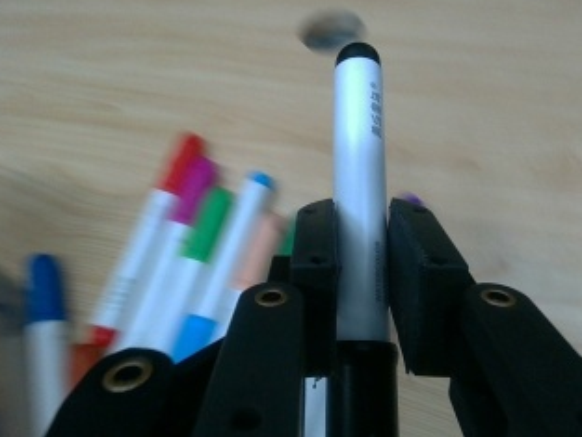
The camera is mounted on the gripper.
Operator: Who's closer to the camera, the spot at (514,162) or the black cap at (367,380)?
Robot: the black cap at (367,380)
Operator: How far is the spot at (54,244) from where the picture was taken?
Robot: approximately 26.4 centimeters
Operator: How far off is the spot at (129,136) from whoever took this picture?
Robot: approximately 29.9 centimeters
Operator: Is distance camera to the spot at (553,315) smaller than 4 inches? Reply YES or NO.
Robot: NO
